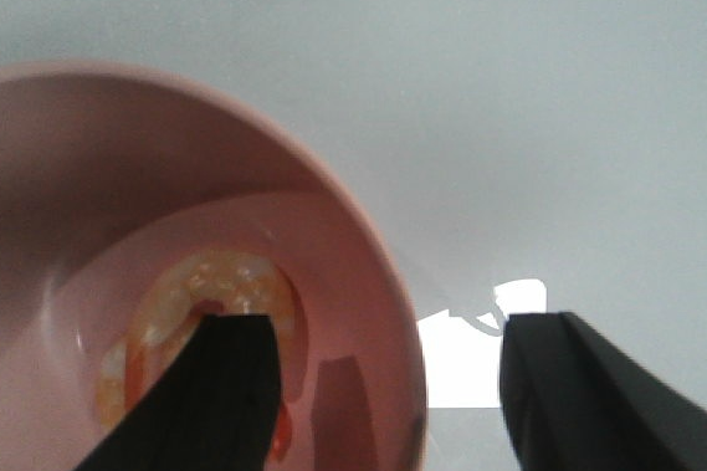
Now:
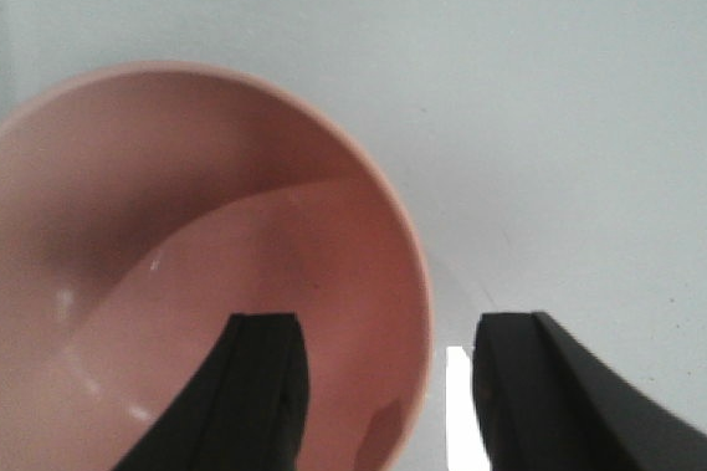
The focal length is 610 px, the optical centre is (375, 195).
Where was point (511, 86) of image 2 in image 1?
[453, 176]
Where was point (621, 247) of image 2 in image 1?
hidden
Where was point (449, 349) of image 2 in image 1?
hidden
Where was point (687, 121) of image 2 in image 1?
[653, 219]
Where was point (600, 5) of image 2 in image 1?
[560, 82]
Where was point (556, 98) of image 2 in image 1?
[504, 191]
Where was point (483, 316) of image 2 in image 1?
on the gripper
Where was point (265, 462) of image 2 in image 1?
on the gripper
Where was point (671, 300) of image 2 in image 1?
hidden
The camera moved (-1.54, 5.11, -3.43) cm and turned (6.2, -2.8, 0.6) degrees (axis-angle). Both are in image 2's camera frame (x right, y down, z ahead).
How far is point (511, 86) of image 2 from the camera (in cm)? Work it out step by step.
Match in image 1: (453, 176)
Lens distortion: small
Without the rotation = (453, 176) rotated by (-6.2, 2.8, -0.6) degrees = (484, 241)
Disparity in y = 241 - 86 = 155 px
Pixels from centre = 241 - 195 = 46 px
Depth = (focal length * move down - pixels from centre * move ahead) / disparity = (610 * 5.11 - 46 * (-3.43)) / 155 = (3117.1 - (-157.78)) / 155 = 3274.88 / 155 = 21.1 cm
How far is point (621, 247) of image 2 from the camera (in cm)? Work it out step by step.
Match in image 1: hidden, so can't triangulate
Estimated depth ≈ 21.2 cm
